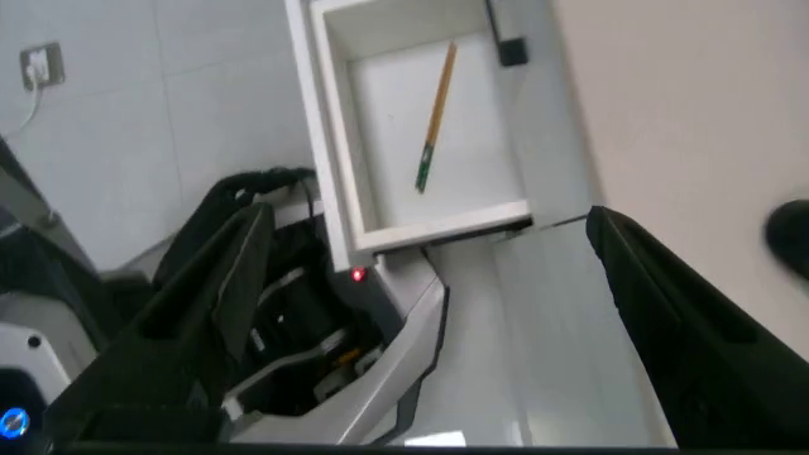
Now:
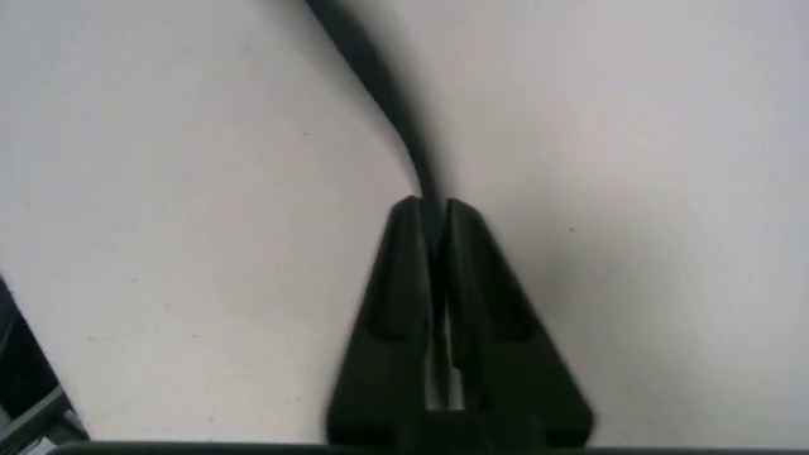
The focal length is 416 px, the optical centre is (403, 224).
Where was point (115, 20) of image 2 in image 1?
[670, 124]
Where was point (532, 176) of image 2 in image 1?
out of view
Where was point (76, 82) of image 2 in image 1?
[639, 155]
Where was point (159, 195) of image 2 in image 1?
[669, 235]
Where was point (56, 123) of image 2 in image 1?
[623, 176]
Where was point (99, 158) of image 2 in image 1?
[641, 203]
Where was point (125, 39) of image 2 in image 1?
[673, 137]
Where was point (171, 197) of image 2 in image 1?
[675, 239]
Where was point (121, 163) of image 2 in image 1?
[653, 210]
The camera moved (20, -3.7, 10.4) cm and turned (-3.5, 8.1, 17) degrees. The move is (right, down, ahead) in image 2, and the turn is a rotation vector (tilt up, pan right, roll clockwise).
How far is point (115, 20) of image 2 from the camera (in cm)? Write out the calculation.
Match in image 1: (670, 124)
Lens distortion: small
Corrected for the turn = (670, 124) rotated by (3.5, -8.1, -17) degrees = (558, 43)
Parallax in x = 558 - 115 = 443 px
Pixels from centre = 558 - 403 = 155 px
Depth = (focal length · move right - pixels from centre · move ahead) / parallax = (416 · 20 - 155 · 10.4) / 443 = (8320 - 1612) / 443 = 6708 / 443 = 15.1 cm
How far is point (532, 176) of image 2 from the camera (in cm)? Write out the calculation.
Match in image 1: out of view, so can't triangulate
Estimated depth ≈ 14.6 cm
